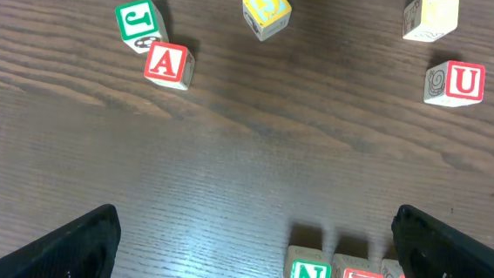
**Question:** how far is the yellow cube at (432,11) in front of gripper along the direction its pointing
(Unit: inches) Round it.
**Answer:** Looks like 7 in.

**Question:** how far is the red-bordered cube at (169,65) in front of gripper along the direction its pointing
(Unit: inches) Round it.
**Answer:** Looks like 6 in.

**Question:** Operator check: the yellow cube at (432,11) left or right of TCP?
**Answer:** From what I can see, right.

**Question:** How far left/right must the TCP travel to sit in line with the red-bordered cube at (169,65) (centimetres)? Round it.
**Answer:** 7 cm left, more or less.

